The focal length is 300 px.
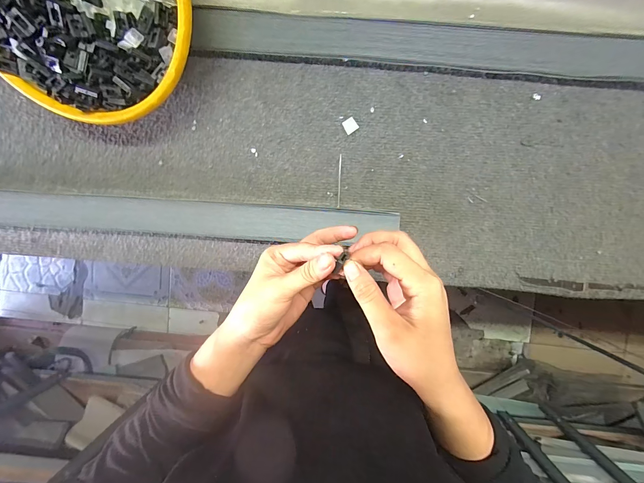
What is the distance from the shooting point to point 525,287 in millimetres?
378

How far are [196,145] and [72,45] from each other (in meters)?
0.142

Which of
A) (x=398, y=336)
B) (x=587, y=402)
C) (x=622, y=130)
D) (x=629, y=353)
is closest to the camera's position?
(x=398, y=336)

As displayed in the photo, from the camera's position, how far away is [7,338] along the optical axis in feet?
3.989

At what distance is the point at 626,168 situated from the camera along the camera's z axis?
35.9cm

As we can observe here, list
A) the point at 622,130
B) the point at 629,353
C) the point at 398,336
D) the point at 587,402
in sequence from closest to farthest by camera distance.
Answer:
1. the point at 398,336
2. the point at 622,130
3. the point at 587,402
4. the point at 629,353

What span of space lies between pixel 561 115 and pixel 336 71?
0.898ft

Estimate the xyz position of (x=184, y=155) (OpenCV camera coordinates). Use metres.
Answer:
(-0.178, -0.112, 0.386)

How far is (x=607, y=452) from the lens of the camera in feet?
2.654

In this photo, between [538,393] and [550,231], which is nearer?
[550,231]

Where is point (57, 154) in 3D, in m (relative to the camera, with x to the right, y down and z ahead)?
(-0.349, -0.115, 0.394)

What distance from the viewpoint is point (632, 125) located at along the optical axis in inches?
13.80

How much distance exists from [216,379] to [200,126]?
0.299 m

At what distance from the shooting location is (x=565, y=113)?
35.6 cm

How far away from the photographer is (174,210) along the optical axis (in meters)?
0.364

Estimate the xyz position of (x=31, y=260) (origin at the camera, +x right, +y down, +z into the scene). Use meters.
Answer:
(-1.333, 0.088, 1.368)

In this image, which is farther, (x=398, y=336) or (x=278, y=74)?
(x=278, y=74)

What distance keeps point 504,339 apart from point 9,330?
2121 mm

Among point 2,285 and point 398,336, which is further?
point 2,285

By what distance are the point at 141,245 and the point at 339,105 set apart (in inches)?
12.43

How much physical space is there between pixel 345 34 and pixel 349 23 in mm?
11

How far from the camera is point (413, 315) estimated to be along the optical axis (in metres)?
0.216

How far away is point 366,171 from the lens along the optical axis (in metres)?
0.377
